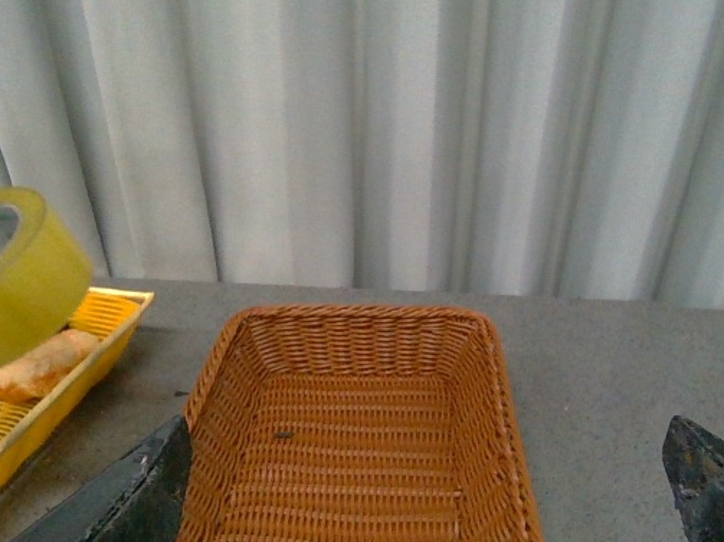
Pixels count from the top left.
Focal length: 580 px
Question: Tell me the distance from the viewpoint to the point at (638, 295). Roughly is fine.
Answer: about 69 cm

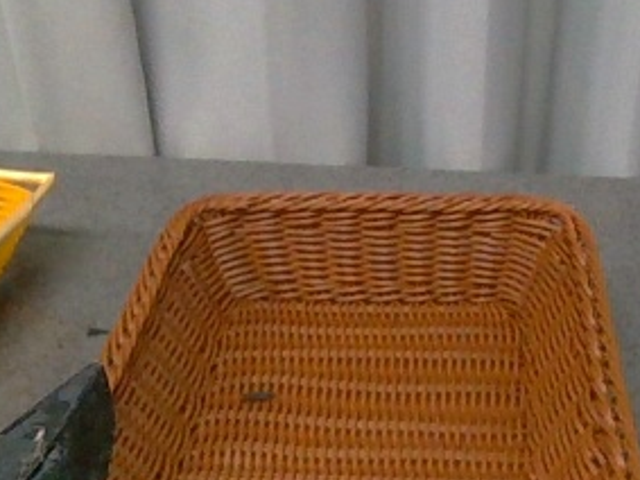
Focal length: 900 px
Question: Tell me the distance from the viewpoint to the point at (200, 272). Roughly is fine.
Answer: about 53 cm

